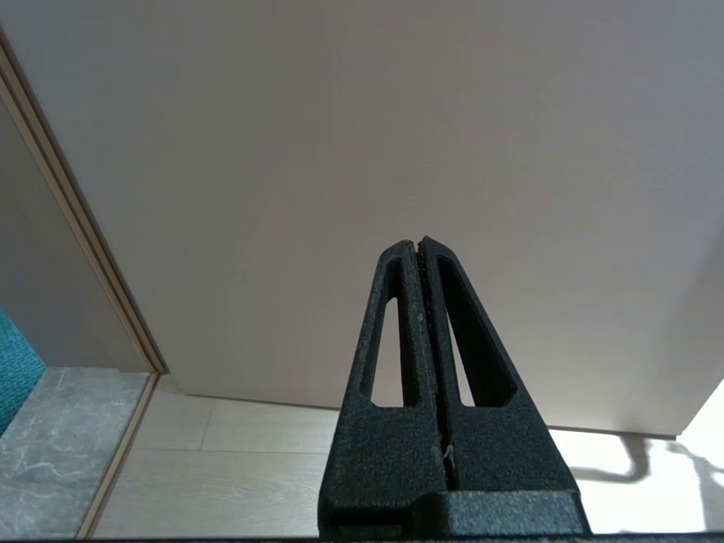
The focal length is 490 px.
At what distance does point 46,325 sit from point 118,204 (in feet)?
1.318

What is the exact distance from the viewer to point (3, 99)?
1.960 ft

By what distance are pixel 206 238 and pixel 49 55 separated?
272 mm

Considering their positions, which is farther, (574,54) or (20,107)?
(20,107)

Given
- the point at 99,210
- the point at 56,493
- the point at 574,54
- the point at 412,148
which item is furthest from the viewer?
the point at 56,493

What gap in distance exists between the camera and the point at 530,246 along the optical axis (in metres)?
0.624

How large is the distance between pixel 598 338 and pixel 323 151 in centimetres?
48.1

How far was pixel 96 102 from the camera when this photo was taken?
0.576 m

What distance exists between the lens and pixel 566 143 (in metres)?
0.529

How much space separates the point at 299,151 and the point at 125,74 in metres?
0.207

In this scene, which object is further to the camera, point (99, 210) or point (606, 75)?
point (99, 210)

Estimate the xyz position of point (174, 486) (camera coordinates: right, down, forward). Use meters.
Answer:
(-0.316, 0.366, 0.825)

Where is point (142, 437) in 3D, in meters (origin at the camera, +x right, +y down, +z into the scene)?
(-0.401, 0.305, 0.897)

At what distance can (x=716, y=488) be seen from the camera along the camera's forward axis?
792 millimetres

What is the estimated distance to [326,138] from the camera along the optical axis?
564 millimetres

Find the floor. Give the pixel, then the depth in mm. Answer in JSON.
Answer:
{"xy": [250, 476], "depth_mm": 833}

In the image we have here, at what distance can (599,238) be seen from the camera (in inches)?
23.69

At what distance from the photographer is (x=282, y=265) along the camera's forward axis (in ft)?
2.307
